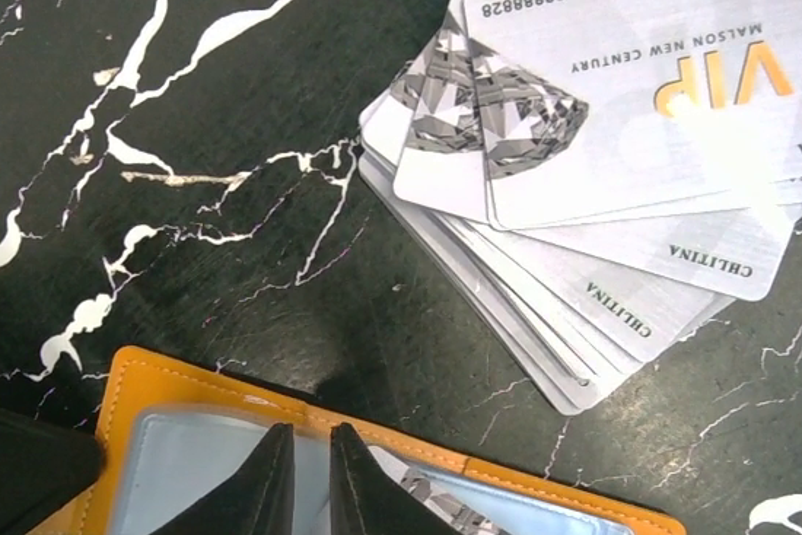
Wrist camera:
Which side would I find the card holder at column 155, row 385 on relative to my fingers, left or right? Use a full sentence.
The card holder at column 155, row 385 lies to the gripper's left.
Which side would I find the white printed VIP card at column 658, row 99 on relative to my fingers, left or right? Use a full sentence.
The white printed VIP card at column 658, row 99 lies to the gripper's right.
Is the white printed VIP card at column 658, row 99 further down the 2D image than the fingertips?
No.
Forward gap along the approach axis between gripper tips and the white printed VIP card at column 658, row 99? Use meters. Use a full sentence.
Projected onto the approach axis, the distance from the fingertips to the white printed VIP card at column 658, row 99 comes to 0.047 m.
